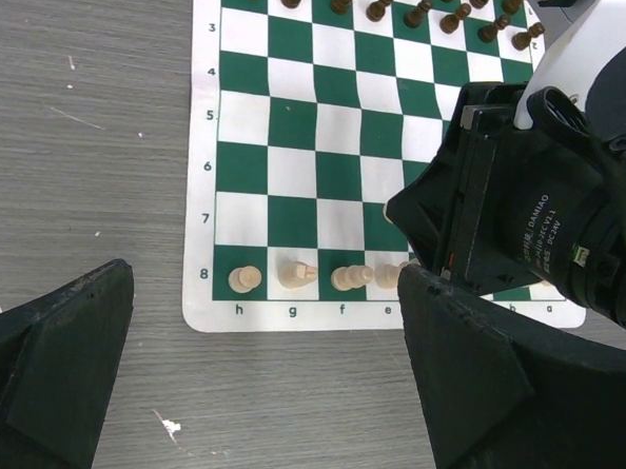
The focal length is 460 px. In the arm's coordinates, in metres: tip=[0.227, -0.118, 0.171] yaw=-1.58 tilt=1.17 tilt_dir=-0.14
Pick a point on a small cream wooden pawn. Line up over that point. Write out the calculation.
Small cream wooden pawn: at (354, 276)
Spot straight below the gripper: (195, 309)
Error right in the image ≈ 0.096 m
Error up in the image ≈ 0.021 m
Image right, in the arm's axes = (cos(yaw), sin(yaw)) = (cos(-1.58), sin(-1.58)) = (-0.009, -1.000)
Image up, in the arm's axes = (-sin(yaw), cos(yaw)) = (1.000, -0.009)
Move = error right · image right + error up · image up = 0.096 · (-0.009, -1.000) + 0.021 · (1.000, -0.009) = (0.020, -0.096) m
Target = tip + move = (0.227, -0.118) + (0.020, -0.096) = (0.247, -0.214) m
Distance to move = √(0.020² + (-0.096)²) = 0.098 m
Already lined up (within 0.02 m)? 0.098 ≥ 0.02, so no
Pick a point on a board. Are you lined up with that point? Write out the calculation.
Board: at (326, 89)
Spot straight below the gripper: (195, 309)
Error right in the image ≈ 0.092 m
Error up in the image ≈ 0.171 m
Image right, in the arm's axes = (cos(yaw), sin(yaw)) = (cos(-1.58), sin(-1.58)) = (-0.009, -1.000)
Image up, in the arm's axes = (-sin(yaw), cos(yaw)) = (1.000, -0.009)
Move = error right · image right + error up · image up = 0.092 · (-0.009, -1.000) + 0.171 · (1.000, -0.009) = (0.170, -0.094) m
Target = tip + move = (0.227, -0.118) + (0.170, -0.094) = (0.397, -0.212) m
Distance to move = √(0.170² + (-0.094)²) = 0.194 m
Lined up (within 0.02 m)? 0.194 ≥ 0.02, so no
